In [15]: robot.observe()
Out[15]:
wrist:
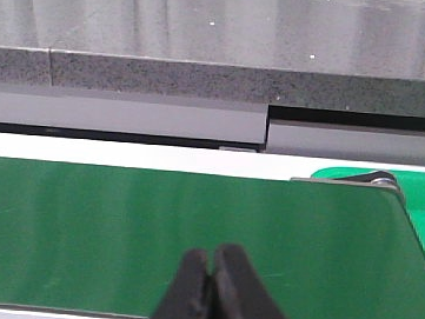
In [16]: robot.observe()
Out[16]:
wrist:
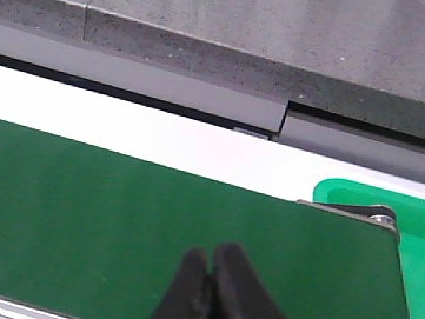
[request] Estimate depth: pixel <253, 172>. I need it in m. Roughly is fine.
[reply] about 0.57 m
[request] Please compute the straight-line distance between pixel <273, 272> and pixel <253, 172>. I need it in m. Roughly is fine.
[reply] about 0.21 m
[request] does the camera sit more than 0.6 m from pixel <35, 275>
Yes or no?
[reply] no
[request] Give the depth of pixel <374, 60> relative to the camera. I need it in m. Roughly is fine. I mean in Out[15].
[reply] about 0.61 m
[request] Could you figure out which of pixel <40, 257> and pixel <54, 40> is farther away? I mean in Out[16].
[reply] pixel <54, 40>
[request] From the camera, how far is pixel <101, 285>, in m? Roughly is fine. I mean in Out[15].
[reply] about 0.30 m
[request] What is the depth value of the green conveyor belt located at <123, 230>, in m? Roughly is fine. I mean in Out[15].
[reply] about 0.34 m
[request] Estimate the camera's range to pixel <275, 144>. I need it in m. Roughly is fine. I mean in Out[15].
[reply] about 0.61 m
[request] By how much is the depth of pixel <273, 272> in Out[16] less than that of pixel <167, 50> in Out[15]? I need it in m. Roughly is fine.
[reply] 0.22 m
